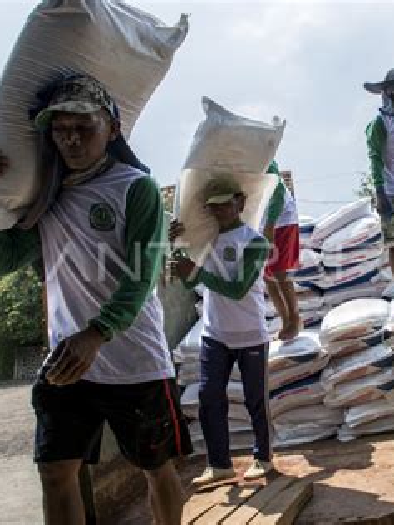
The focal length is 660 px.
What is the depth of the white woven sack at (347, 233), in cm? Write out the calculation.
Endpoints: (320, 249), (380, 222)
True size ~ 38.2 cm
Size in the image = sqrt((380 - 320)**2 + (249 - 222)**2) = 66 px
Distance = focal length * true size / size in the image = 660 * 38.2 / 66 = 382.0 cm
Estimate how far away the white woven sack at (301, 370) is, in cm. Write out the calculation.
Endpoints: (267, 383), (328, 359)
True size ~ 30.3 cm
Size in the image = sqrt((328 - 267)**2 + (383 - 359)**2) = 66 px
Distance = focal length * true size / size in the image = 660 * 30.3 / 66 = 303.0 cm
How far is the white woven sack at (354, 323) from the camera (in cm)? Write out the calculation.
Endpoints: (320, 327), (389, 310)
True size ~ 33.3 cm
Size in the image = sqrt((389 - 320)**2 + (327 - 310)**2) = 71 px
Distance = focal length * true size / size in the image = 660 * 33.3 / 71 = 309.5 cm
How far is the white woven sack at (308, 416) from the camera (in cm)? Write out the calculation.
Endpoints: (273, 418), (343, 418)
True size ~ 32.0 cm
Size in the image = 343 - 273 = 70 px
Distance = focal length * true size / size in the image = 660 * 32.0 / 70 = 301.7 cm
